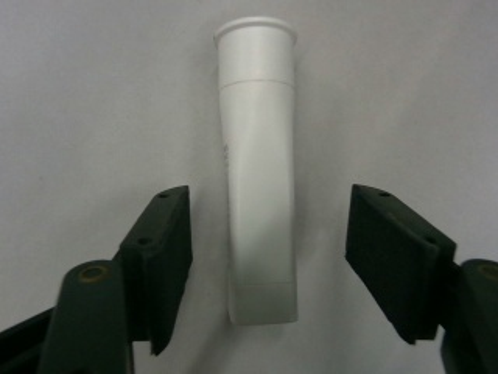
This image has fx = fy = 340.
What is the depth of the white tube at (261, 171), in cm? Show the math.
True size ≈ 1.9 cm
Endpoints: (227, 171), (292, 171)
Apparent size = 292 - 227 = 65 px
Depth = focal length · true size / apparent size = 340 · 1.9 / 65 = 9.9 cm
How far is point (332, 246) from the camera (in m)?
0.120
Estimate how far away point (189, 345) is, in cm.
11.2
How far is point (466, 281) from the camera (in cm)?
6.2
